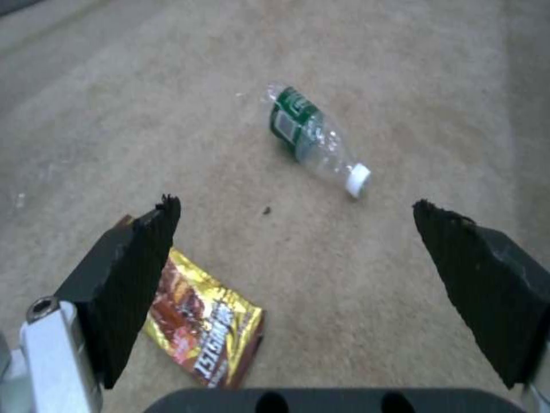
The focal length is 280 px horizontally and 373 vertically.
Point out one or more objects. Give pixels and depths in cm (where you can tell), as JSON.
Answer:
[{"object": "clear green-labelled bottle", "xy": [309, 137]}, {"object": "gold-brown wrapper", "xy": [205, 326], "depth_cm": 27.6}]

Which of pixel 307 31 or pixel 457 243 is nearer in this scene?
pixel 457 243

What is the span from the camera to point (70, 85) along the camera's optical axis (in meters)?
0.532

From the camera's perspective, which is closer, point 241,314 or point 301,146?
point 241,314

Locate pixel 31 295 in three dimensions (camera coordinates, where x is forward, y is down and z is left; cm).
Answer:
(30.3, 7.2, 26.6)

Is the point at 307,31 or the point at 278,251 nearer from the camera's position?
the point at 278,251

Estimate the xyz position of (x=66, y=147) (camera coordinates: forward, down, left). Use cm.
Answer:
(43.5, -7.1, 32.7)

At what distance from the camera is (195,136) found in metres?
0.449

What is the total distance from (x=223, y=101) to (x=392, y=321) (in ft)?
1.252

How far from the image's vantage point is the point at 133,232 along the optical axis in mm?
89

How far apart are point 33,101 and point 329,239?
21.98 inches

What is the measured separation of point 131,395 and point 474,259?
0.913 ft

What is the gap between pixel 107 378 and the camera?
75mm

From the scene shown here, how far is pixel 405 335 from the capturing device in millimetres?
280

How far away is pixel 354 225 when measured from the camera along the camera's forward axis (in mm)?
353

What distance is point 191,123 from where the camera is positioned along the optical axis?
1.532 feet

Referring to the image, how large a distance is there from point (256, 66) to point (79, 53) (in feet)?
1.282

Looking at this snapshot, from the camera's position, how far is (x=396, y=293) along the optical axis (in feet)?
0.998
